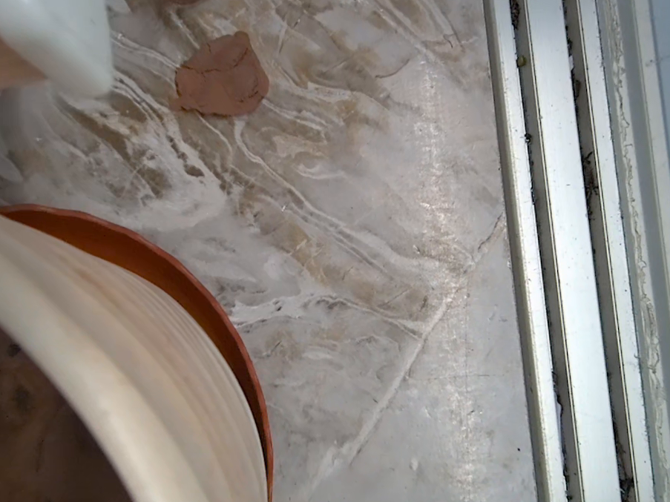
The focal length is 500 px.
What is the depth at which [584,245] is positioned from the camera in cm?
26.7

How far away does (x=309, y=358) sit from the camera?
0.243 metres

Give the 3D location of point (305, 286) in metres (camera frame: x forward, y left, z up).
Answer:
(0.246, 0.015, -0.017)

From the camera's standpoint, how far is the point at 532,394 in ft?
0.842

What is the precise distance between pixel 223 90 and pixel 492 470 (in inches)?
8.73

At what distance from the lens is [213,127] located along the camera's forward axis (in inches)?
9.82

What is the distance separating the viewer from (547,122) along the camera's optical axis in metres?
0.272

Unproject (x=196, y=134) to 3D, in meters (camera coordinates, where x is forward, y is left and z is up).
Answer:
(0.248, 0.069, 0.053)

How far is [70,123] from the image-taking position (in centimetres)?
24.1

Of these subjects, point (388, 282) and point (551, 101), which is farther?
point (551, 101)

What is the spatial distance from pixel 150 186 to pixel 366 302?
11.9 cm

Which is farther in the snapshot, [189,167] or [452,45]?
[452,45]

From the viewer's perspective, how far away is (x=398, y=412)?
0.805 ft

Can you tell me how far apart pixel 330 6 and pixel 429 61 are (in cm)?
5.8

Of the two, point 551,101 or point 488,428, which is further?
point 551,101

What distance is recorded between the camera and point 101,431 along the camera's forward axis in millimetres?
60

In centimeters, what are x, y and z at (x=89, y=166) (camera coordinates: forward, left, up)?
(24.0, 11.9, 3.7)

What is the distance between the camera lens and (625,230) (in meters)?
0.271

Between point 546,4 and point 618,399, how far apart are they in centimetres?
20.1

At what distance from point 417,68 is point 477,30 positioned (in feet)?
0.129

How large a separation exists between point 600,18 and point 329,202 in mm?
178
